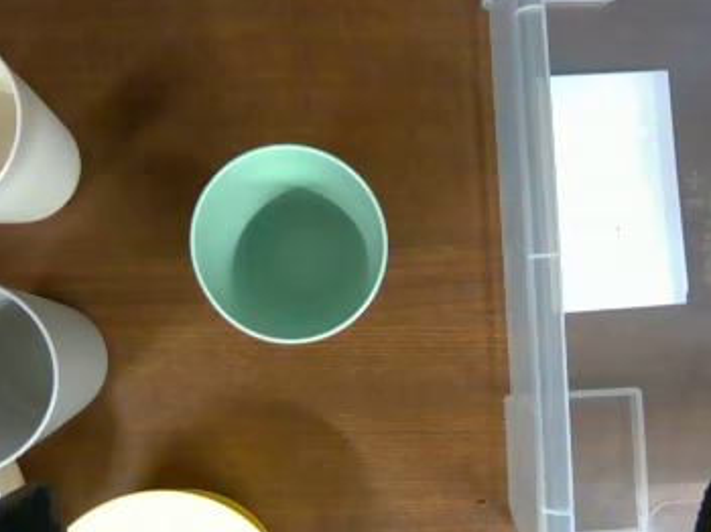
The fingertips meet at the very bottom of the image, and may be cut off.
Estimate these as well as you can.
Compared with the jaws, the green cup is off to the left.
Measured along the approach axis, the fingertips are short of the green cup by 24.0 cm.
